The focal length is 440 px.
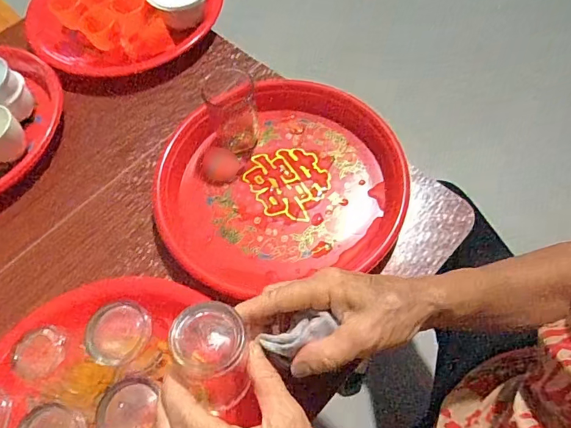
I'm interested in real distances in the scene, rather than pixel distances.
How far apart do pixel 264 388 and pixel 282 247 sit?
173 mm

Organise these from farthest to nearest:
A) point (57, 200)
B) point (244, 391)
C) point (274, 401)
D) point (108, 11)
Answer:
1. point (108, 11)
2. point (57, 200)
3. point (244, 391)
4. point (274, 401)

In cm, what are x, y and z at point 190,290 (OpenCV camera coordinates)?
(-8.8, 7.1, 40.2)

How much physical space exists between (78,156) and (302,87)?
271mm

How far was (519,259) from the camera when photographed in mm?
371

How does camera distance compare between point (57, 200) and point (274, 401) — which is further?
point (57, 200)

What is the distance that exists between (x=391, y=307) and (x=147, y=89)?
41.7cm

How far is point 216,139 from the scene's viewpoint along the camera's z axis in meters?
0.495

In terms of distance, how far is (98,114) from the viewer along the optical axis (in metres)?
0.533

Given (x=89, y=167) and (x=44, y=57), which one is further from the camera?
(x=44, y=57)

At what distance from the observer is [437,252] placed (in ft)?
1.416

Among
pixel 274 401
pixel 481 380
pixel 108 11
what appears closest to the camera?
pixel 274 401

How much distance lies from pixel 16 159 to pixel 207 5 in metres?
0.300

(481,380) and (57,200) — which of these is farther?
(57,200)

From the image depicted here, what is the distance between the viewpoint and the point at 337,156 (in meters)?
0.488

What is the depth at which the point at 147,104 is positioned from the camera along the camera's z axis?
0.536 metres

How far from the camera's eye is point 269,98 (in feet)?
1.662

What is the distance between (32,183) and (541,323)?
0.527 meters

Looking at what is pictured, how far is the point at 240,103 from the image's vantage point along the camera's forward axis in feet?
1.664

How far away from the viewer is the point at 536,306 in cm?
35.4

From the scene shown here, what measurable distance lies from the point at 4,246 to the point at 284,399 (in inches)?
13.93

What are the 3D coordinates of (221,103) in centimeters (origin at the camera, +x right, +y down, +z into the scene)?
(-7.5, -12.9, 51.0)

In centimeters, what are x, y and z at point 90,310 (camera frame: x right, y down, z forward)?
(-17.8, 8.8, 39.8)
